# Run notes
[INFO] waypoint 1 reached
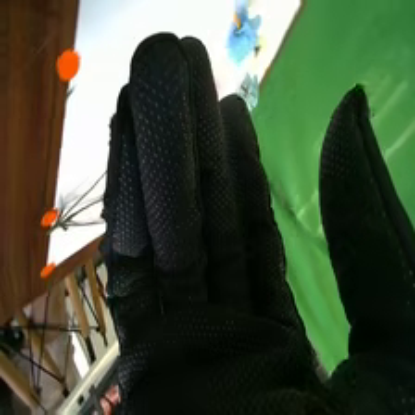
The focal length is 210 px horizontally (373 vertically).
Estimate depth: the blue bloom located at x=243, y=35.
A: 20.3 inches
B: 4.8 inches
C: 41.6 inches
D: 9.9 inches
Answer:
D
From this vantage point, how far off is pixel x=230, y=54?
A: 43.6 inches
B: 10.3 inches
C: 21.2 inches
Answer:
B
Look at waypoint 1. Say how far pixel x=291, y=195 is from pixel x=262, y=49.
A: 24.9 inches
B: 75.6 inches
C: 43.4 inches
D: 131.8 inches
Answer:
C
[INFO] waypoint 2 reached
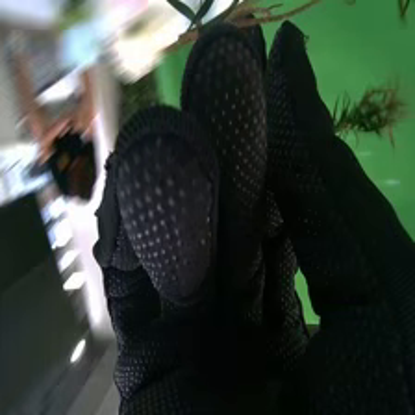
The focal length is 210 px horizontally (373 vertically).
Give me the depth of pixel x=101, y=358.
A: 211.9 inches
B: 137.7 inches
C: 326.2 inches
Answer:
B
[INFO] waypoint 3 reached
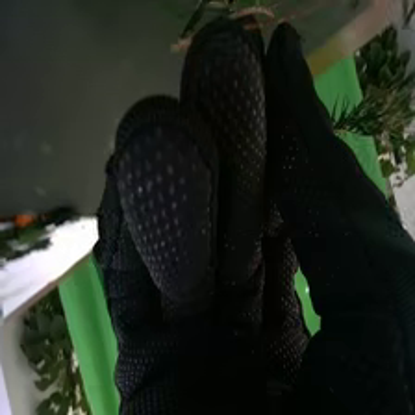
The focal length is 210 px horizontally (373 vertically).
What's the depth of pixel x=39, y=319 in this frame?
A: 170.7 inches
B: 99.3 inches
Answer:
B
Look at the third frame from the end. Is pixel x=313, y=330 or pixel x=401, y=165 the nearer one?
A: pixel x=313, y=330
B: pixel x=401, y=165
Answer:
B
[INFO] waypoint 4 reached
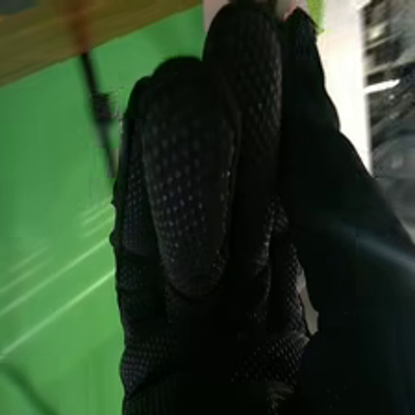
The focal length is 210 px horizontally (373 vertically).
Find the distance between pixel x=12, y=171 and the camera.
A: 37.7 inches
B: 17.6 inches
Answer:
A
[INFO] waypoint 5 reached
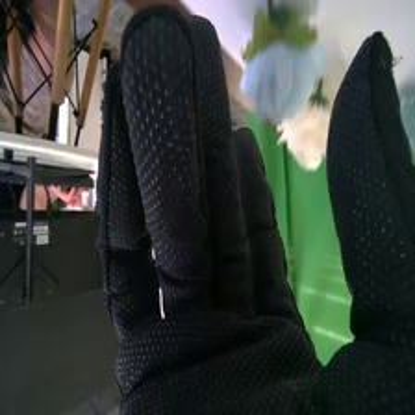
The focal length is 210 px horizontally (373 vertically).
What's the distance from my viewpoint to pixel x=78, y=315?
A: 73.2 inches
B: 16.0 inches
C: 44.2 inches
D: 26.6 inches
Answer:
D
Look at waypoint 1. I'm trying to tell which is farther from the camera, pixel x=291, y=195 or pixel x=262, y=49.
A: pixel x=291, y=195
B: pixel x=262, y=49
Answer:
A
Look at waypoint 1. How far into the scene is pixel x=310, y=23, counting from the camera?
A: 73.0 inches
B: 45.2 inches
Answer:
B
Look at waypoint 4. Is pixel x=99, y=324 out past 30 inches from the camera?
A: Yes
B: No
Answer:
A
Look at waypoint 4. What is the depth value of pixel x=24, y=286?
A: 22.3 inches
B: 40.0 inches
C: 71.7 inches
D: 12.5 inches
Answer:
B
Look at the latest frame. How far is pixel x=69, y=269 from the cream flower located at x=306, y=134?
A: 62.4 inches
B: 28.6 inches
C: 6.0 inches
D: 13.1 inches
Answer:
B
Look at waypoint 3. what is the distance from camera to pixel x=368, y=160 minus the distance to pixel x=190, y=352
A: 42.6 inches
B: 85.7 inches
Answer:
A
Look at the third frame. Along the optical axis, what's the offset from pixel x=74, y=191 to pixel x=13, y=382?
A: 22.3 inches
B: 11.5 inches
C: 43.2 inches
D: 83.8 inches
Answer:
D
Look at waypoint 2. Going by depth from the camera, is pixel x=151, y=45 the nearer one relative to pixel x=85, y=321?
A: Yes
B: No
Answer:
A
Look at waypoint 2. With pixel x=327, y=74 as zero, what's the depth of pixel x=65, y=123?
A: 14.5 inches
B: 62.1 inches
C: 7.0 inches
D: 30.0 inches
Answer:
D
